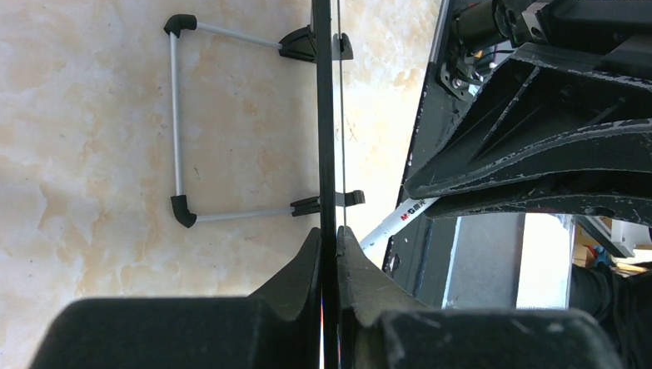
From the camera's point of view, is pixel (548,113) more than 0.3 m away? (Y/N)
N

